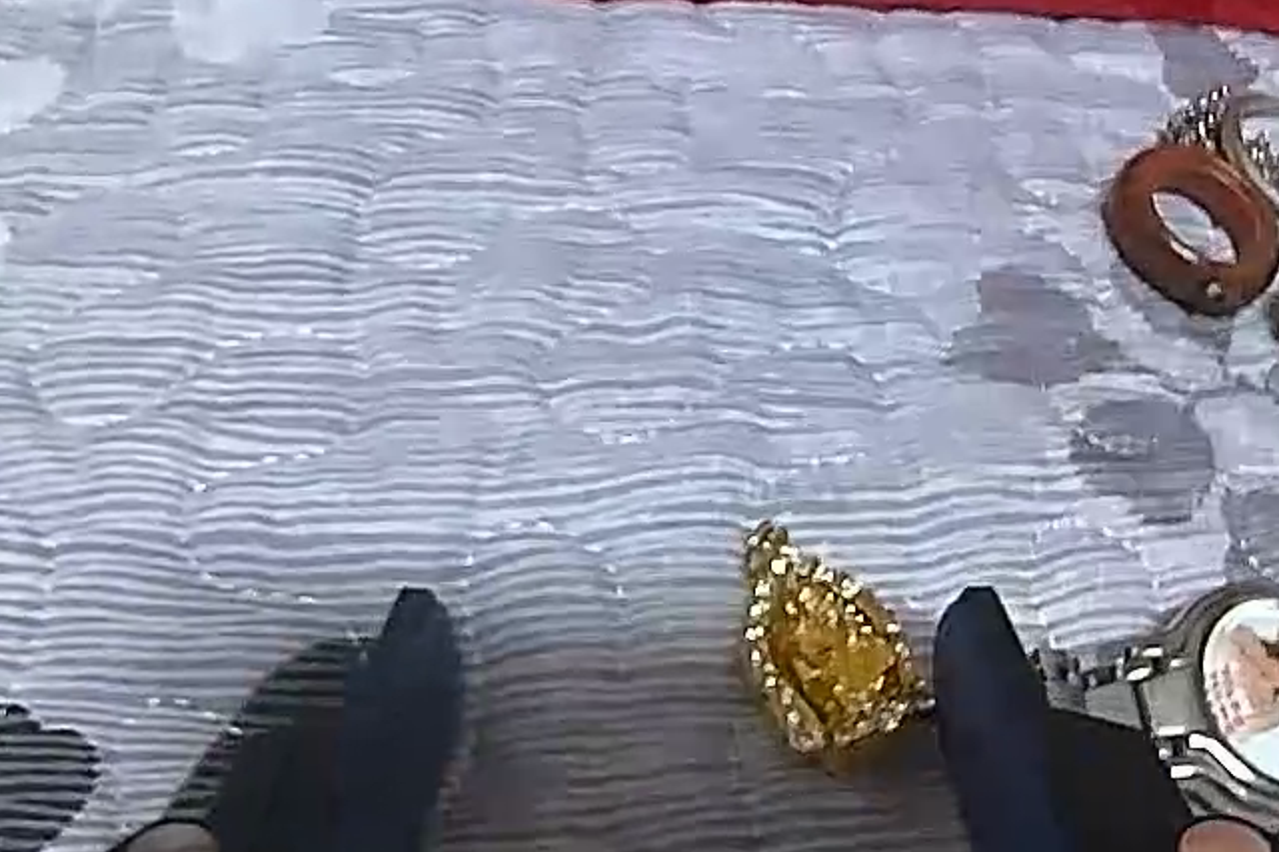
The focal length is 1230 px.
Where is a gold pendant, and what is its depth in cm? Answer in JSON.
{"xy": [834, 669], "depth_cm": 12.4}
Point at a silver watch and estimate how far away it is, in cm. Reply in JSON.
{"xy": [1268, 713], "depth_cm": 12.1}
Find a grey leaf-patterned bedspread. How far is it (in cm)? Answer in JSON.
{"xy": [156, 271], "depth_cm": 14.9}
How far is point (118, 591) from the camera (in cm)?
12.0
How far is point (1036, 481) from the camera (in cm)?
14.7
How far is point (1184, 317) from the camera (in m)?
0.171
